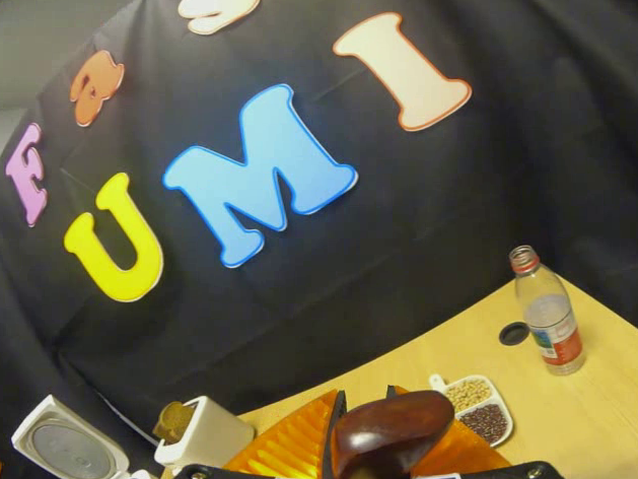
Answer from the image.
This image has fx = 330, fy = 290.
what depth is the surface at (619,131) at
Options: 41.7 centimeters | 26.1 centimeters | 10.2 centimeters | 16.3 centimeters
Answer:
41.7 centimeters
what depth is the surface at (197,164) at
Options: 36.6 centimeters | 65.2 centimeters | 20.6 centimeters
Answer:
65.2 centimeters
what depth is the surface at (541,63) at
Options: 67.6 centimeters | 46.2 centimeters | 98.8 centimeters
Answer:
46.2 centimeters
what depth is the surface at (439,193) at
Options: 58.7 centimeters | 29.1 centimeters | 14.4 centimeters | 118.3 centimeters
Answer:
58.7 centimeters
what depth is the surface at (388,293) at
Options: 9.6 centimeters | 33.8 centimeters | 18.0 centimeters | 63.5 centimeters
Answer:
63.5 centimeters
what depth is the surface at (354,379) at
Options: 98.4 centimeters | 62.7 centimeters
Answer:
62.7 centimeters
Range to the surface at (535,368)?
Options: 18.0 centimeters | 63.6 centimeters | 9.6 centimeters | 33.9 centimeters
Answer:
33.9 centimeters
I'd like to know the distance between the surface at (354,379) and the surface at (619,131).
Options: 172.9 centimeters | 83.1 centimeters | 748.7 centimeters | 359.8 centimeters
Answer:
83.1 centimeters
